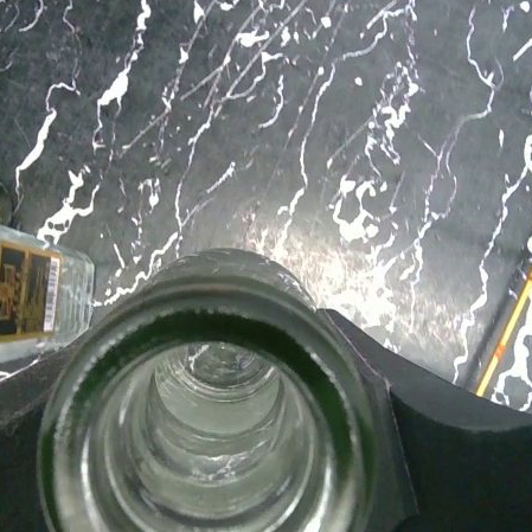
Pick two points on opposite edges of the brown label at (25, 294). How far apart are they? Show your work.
Physical size: about 4.3 cm
Edges: (21, 338), (31, 248)
Apparent size = sqrt((31 - 21)^2 + (338 - 248)^2) = 91 px
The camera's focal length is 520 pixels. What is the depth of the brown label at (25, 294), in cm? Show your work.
Depth = focal length * physical size / apparent size = 520 * 4.3 / 91 = 24.6 cm
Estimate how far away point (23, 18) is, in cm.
37.2
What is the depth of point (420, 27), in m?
0.35
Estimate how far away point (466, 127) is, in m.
0.34
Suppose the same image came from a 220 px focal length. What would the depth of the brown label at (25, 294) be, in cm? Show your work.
Depth = focal length * physical size / apparent size = 220 * 4.3 / 91 = 10.4 cm
